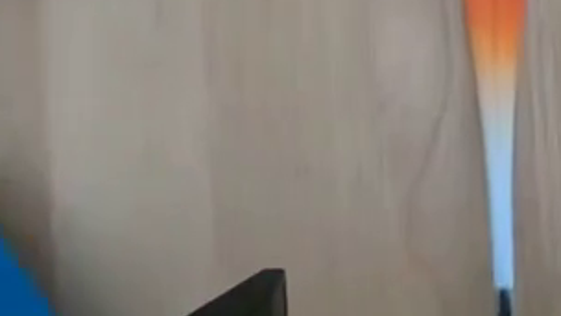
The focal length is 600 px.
[request] How far is point (290, 58) from where the picture was taken (cm)? Tell me briefly.
[reply] It's about 17.1 cm away.
[request] Report the depth value at the spoon at pixel (499, 224). Report lengths in cm. Tell me briefly.
[reply] Estimated at 14.9 cm.
[request] closest to cam between point (370, 252) and point (59, 170)? Tell me briefly.
[reply] Point (370, 252) is closer.
[request] Along the viewing direction, how far away is point (203, 47) (cm)? Tell me briefly.
[reply] The depth is 17.7 cm.
[request] Can you measure the spoon at pixel (499, 224) to point (59, 170) (cm)? Tell me briefly.
[reply] Estimated: 12.5 cm.
[request] Estimate the camera's range to point (220, 34). Report lengths in cm. Tell me briefly.
[reply] That's 17.7 cm.
[request] Checking: how far is point (429, 23) from my camera right now (cm)? Tell me briefly.
[reply] Point (429, 23) sits about 16.2 cm away.
